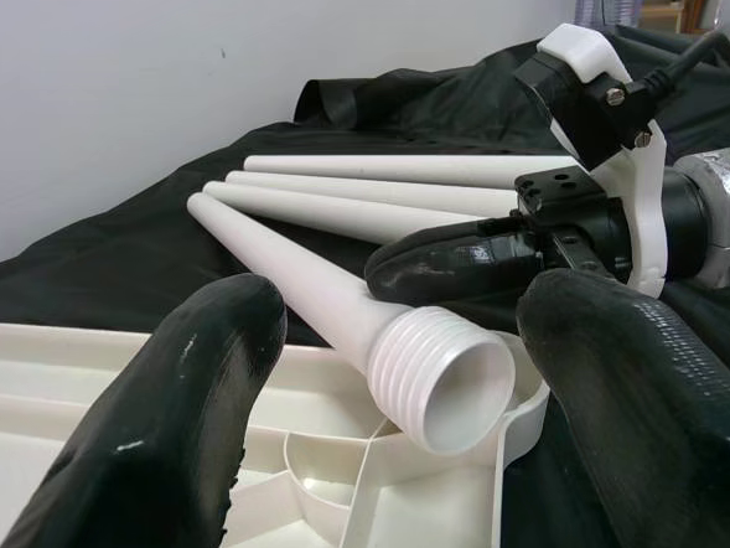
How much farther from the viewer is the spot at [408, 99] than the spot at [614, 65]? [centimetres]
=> 50.7 centimeters
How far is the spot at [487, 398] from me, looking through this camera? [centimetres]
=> 20.7 centimeters
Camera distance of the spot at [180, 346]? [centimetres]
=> 6.8 centimeters
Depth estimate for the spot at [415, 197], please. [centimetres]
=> 40.1 centimeters
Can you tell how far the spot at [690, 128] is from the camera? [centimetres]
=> 50.5 centimeters
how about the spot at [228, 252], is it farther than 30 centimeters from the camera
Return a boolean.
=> true
